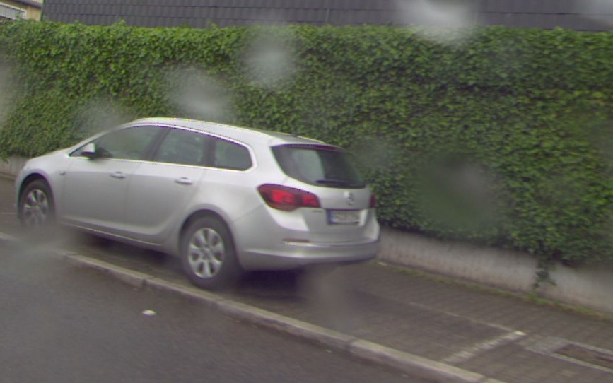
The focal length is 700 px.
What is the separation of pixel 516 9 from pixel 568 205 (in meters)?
2.67

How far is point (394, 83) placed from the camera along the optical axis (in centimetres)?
920

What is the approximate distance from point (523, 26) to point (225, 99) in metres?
4.70

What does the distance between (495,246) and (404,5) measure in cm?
363

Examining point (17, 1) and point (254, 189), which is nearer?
point (254, 189)

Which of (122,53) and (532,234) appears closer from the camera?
(532,234)

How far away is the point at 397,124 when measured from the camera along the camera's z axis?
359 inches

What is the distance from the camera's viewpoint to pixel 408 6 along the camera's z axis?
982 centimetres

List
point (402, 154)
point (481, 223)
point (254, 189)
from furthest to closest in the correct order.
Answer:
point (402, 154) > point (481, 223) > point (254, 189)

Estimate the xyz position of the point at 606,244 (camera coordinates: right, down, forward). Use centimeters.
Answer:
(333, 57, 747)

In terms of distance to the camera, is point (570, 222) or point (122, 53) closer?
point (570, 222)

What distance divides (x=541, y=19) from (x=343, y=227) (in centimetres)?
418

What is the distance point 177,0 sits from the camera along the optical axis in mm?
12844

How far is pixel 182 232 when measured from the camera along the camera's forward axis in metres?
6.85

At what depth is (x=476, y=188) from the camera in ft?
27.5

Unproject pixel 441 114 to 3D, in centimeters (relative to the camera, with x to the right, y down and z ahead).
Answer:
(173, -95, 873)

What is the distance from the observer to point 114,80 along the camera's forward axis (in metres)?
12.6

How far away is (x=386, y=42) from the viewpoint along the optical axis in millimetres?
9233

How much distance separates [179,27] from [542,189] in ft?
22.6

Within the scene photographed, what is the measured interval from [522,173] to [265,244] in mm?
3514

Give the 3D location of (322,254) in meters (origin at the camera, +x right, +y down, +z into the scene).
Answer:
(0.15, 0.55, 6.36)

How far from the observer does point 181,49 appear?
1163 cm

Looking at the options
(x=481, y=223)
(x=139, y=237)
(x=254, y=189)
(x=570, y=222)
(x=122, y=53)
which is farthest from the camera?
(x=122, y=53)
